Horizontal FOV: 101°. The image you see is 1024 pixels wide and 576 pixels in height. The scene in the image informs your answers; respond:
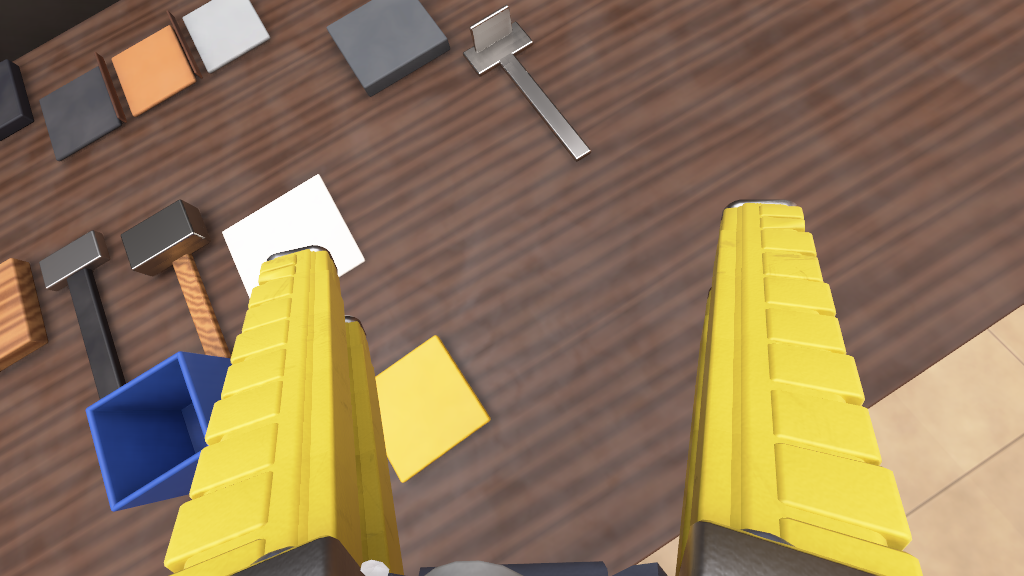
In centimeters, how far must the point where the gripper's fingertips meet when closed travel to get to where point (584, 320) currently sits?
18.2

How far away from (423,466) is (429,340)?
0.089 metres

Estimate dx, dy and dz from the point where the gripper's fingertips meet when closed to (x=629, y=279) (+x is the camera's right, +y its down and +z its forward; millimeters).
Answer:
(85, -3, 177)

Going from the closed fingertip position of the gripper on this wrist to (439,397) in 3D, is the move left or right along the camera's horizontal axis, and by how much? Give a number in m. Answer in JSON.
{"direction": "left", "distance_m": 0.057}

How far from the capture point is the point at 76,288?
37.3cm

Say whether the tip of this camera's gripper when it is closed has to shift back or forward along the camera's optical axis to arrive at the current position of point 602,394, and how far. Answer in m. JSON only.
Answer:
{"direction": "forward", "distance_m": 0.157}

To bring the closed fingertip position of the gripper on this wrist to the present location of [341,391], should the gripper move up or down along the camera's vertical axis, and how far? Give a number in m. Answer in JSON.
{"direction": "down", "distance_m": 0.026}

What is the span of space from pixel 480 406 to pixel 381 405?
7.4cm

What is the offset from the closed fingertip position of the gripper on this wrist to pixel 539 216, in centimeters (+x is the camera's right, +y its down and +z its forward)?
(1.8, -5.5, 20.0)

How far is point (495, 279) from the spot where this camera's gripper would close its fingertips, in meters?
0.190

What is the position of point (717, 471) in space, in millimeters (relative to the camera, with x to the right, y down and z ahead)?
(30, 27, 62)

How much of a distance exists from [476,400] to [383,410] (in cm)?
7.0

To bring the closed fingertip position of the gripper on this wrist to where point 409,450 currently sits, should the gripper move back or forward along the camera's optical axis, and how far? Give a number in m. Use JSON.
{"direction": "forward", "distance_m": 0.155}

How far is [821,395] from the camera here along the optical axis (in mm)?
68

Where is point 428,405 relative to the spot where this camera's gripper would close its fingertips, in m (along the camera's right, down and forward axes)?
(-0.065, 0.089, 0.161)

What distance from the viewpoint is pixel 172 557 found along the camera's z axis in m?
0.060

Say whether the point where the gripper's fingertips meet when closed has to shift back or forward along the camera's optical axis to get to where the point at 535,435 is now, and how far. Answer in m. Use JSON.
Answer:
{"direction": "forward", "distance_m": 0.155}

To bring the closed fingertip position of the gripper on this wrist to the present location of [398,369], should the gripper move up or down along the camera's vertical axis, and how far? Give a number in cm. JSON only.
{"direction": "down", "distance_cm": 6.5}

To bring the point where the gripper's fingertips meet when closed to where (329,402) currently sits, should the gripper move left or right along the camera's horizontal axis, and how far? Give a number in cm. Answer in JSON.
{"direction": "left", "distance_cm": 4.0}

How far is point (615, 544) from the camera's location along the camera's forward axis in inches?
10.91
